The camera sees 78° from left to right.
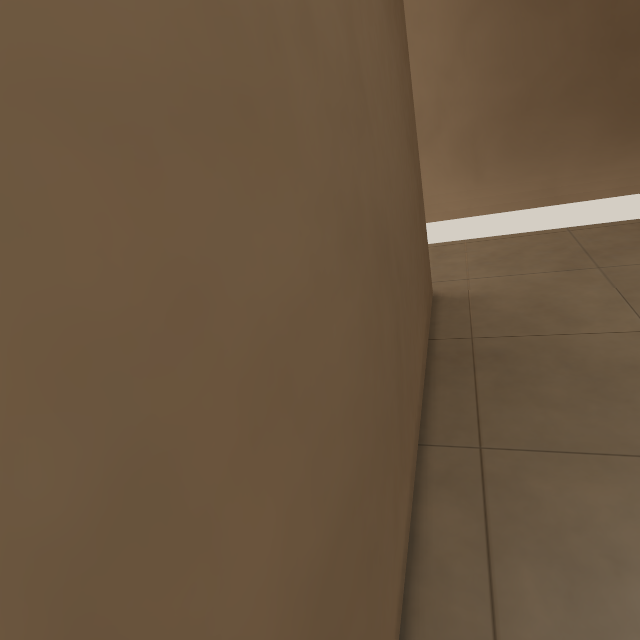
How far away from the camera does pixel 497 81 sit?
6.489ft

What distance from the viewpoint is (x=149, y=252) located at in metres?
0.16

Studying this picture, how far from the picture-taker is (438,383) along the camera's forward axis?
106.7 centimetres

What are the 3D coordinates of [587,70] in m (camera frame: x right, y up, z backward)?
(1.260, 1.175, -1.863)

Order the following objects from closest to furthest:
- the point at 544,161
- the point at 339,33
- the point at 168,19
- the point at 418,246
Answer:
1. the point at 168,19
2. the point at 339,33
3. the point at 418,246
4. the point at 544,161

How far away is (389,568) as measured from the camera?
1.795 ft

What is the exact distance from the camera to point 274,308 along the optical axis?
26.5 cm

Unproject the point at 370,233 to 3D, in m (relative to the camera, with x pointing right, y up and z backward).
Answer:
(0.071, 0.121, -0.555)

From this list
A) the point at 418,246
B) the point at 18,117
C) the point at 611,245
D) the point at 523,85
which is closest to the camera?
the point at 18,117

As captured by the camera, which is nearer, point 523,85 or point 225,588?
point 225,588

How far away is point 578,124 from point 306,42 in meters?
2.20

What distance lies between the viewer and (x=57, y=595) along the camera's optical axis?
119mm

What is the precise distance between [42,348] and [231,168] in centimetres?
14.5

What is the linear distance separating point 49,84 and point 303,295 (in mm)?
208

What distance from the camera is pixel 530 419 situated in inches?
34.97

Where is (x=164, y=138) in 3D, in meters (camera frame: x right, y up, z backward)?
(-0.068, 0.080, -0.174)

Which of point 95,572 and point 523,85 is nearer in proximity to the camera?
point 95,572

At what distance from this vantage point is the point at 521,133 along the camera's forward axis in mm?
2056

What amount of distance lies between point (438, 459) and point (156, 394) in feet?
2.63

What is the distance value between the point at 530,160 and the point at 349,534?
7.516 feet

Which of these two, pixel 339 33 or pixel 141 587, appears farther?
pixel 339 33

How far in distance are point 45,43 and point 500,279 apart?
5.281 feet

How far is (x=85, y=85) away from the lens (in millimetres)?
138
